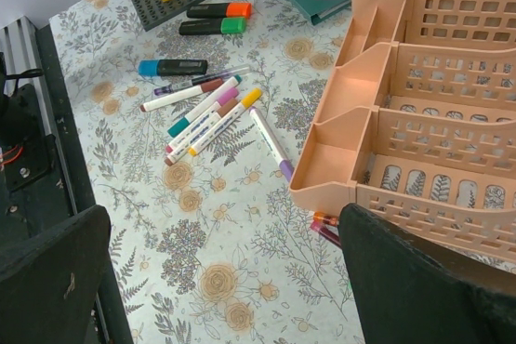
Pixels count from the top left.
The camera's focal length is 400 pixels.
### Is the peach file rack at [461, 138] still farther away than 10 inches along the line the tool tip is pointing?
no

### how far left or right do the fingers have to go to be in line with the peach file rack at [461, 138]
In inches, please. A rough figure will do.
8 inches right, approximately.

